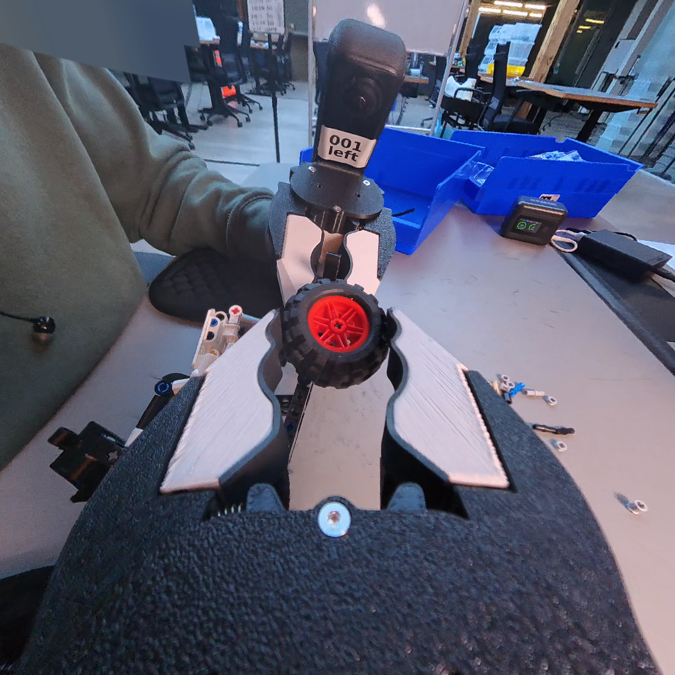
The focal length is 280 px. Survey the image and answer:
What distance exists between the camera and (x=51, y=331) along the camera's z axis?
21.1 cm

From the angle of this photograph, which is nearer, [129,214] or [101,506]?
[101,506]

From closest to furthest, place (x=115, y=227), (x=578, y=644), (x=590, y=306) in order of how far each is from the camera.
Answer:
1. (x=578, y=644)
2. (x=115, y=227)
3. (x=590, y=306)

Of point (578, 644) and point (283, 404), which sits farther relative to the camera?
point (283, 404)

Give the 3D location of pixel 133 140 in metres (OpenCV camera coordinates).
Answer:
(-0.222, -0.214, 0.307)

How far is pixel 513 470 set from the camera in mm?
64

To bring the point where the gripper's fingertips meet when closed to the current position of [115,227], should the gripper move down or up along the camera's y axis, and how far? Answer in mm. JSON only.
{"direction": "up", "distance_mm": 96}

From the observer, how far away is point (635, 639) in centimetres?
4.3

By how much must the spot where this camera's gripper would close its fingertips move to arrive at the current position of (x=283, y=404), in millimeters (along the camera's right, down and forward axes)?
(-35, 57, 28)

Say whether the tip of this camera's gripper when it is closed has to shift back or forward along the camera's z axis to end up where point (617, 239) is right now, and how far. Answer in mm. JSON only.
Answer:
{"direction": "forward", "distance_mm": 306}

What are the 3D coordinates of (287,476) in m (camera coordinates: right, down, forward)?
(-0.034, 0.096, 0.196)

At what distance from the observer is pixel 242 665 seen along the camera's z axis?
37 millimetres

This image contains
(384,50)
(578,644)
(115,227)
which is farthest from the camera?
(115,227)

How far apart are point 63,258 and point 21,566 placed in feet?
0.701

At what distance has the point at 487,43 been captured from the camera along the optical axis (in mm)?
4378

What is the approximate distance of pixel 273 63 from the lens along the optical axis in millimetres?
3412

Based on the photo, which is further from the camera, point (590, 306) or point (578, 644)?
point (590, 306)

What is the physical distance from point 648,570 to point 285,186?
34.6cm

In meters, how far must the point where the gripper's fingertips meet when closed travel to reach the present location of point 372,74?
0.130

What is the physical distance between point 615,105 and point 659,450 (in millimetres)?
3576

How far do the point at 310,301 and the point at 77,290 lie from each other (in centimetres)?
24.1

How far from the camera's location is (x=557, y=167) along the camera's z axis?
1.628ft

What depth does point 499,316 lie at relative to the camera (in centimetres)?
34.3

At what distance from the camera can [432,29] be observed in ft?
5.904

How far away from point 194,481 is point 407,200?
0.636m

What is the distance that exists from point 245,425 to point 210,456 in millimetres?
11

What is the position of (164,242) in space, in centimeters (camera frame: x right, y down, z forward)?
(-21.7, -11.9, 35.6)
